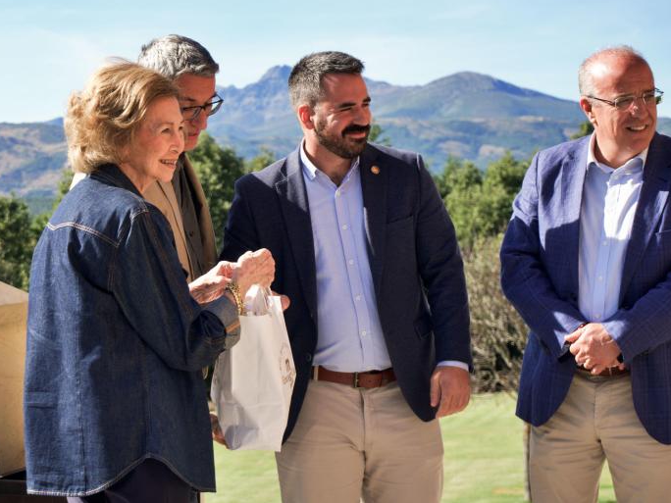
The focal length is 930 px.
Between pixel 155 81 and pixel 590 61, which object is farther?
pixel 590 61

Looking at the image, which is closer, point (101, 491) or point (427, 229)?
point (101, 491)

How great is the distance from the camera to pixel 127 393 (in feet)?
9.81

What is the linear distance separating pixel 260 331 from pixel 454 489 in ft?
43.8

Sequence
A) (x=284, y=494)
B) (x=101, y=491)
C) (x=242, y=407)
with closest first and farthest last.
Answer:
(x=101, y=491), (x=242, y=407), (x=284, y=494)

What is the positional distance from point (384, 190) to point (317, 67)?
64 centimetres

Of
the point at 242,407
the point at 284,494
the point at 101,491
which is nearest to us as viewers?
the point at 101,491

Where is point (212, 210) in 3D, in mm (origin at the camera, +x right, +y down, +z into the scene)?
(-6145, -2057, 46499)

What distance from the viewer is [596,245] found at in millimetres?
4255

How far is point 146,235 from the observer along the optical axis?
118 inches

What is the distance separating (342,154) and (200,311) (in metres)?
1.31

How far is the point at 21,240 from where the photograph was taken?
175ft

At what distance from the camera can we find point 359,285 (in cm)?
416

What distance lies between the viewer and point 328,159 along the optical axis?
4.33 meters

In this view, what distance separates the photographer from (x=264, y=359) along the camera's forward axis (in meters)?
3.57

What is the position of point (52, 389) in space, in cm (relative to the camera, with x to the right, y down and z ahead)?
(-91, 45, 300)

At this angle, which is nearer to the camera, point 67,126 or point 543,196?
point 67,126

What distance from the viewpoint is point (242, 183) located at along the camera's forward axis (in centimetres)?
435

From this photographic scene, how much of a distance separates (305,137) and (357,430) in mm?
1362

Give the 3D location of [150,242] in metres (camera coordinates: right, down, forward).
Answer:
(-0.60, -0.03, 3.01)

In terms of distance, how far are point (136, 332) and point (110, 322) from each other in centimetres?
9

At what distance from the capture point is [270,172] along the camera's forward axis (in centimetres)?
438

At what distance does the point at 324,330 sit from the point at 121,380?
4.40 ft
